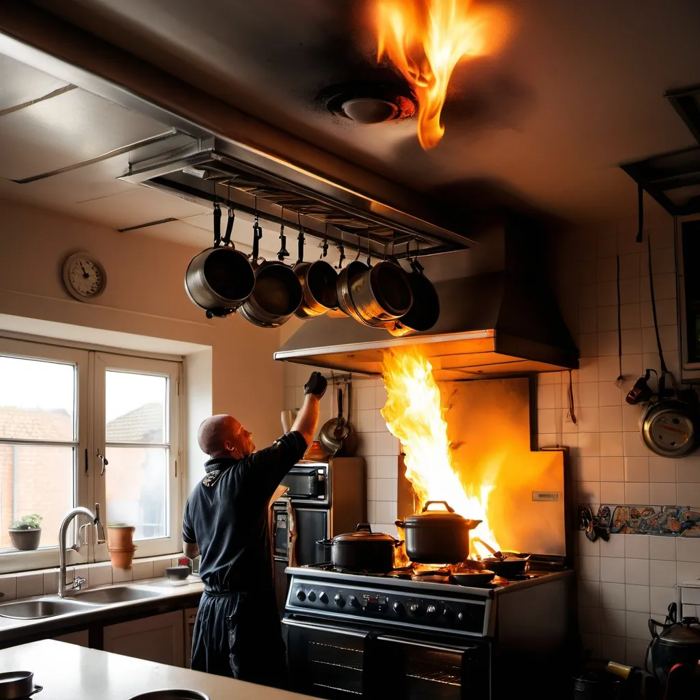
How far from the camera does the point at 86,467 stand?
4141mm

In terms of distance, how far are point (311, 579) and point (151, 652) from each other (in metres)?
0.80

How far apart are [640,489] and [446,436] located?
102cm

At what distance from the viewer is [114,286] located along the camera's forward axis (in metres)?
4.00

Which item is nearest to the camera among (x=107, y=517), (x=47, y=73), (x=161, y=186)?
(x=47, y=73)

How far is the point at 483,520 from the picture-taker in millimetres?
3926

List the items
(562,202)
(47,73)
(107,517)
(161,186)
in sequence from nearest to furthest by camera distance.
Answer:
(47,73) < (161,186) < (562,202) < (107,517)

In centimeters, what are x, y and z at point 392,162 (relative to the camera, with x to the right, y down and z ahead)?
(16, -71, 296)

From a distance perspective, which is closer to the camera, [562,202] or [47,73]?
[47,73]

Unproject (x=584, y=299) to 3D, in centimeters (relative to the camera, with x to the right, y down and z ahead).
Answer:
(116, -25, 385)

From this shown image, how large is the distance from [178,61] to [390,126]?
0.76m

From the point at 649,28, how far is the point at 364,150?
1100 mm

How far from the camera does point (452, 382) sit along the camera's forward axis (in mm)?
4230

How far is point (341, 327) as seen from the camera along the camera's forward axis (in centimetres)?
372

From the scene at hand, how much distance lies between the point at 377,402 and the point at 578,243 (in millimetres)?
1456

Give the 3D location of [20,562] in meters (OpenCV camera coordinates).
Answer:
(-1.59, 1.03, 3.76)

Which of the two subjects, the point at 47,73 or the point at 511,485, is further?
the point at 511,485

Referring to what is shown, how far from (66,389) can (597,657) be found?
2961 mm

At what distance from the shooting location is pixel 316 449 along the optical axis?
4.54m

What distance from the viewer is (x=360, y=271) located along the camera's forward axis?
292cm

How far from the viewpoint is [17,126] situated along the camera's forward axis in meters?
2.69

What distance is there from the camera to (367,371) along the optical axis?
4195 millimetres

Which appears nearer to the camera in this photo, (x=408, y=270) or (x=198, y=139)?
(x=198, y=139)
